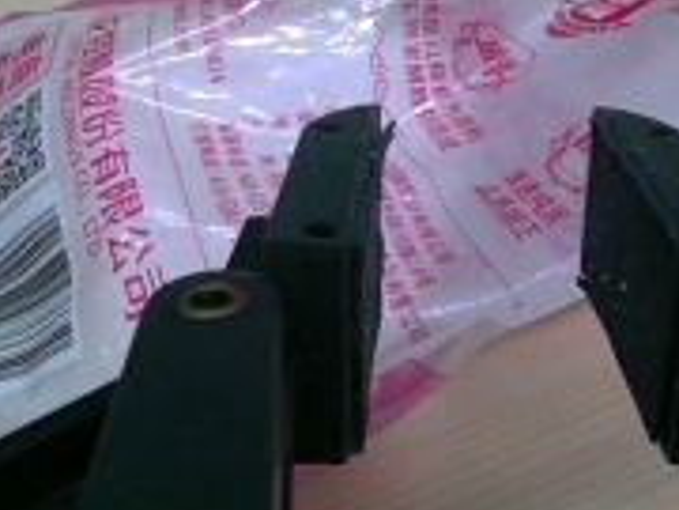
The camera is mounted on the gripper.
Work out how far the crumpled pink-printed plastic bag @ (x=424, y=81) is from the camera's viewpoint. 17.2 centimeters.
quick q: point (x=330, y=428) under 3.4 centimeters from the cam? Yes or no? No.
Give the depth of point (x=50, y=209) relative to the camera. 15.2 centimeters.
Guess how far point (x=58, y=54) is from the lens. 17.2 centimeters.
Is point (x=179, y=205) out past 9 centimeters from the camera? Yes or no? Yes.
